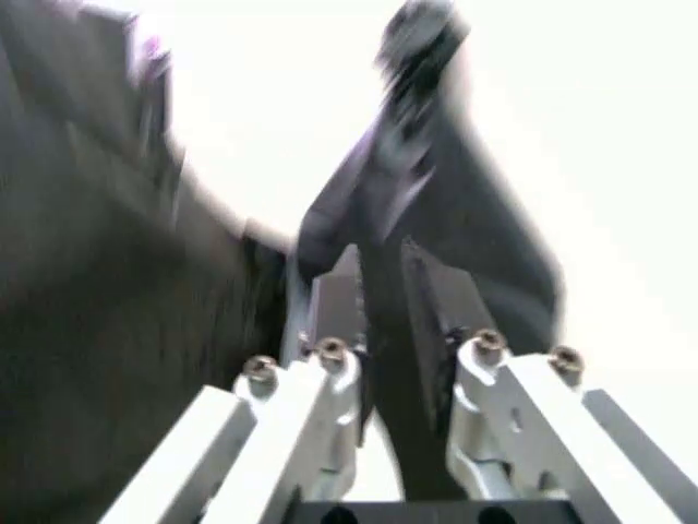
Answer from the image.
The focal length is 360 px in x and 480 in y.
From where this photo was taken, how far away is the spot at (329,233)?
0.409m

